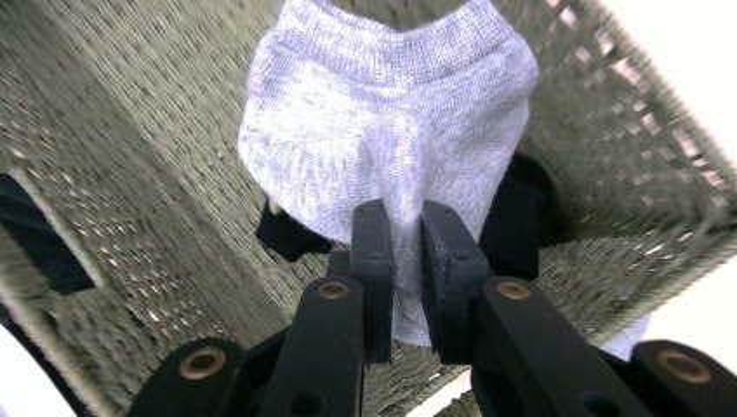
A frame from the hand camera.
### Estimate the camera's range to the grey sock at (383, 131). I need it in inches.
4in

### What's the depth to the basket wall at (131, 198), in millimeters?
273mm

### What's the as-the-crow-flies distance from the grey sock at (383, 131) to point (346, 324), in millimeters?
53mm

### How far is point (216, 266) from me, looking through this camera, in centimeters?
27cm

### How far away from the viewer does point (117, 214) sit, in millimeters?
255mm

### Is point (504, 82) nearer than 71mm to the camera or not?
no

